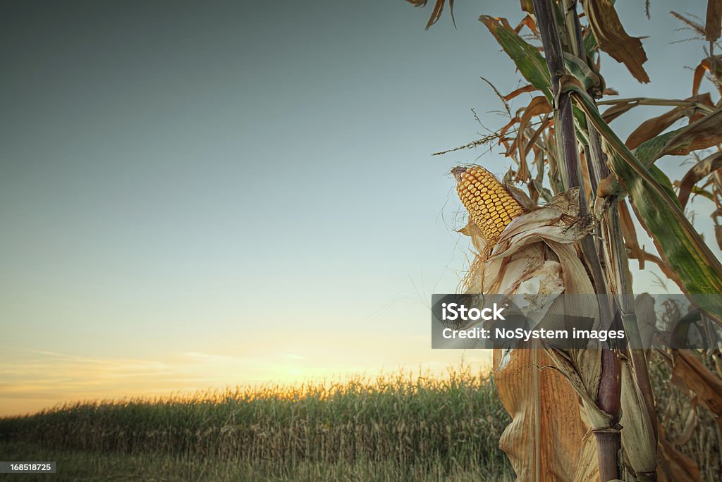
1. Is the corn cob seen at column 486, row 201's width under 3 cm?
no
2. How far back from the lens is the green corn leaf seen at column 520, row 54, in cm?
61.8 cm
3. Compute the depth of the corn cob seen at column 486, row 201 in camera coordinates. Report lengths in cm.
54.2 cm
